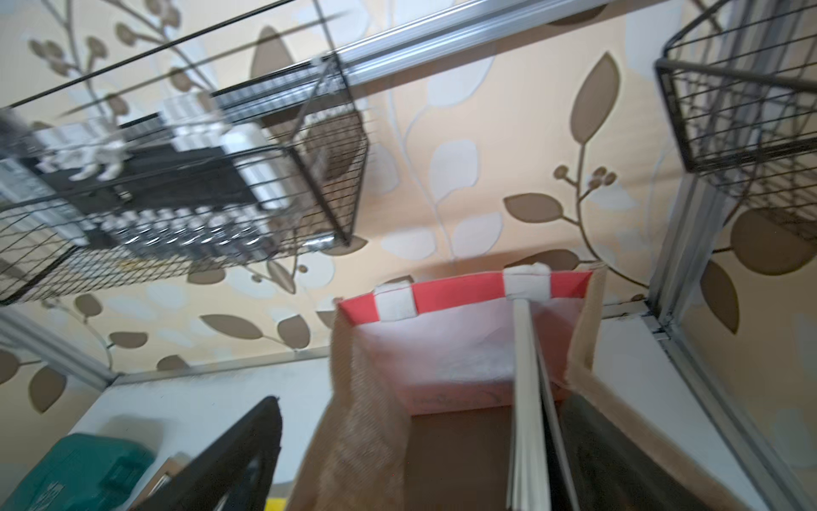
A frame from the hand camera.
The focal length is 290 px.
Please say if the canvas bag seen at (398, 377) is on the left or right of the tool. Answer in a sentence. Measured against the claw, the canvas bag seen at (398, 377) lies left.
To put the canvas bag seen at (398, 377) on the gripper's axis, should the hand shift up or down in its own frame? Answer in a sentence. In the end effector's frame, the vertical direction toward the canvas bag seen at (398, 377) is down.
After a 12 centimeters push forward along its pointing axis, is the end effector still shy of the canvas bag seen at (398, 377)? yes
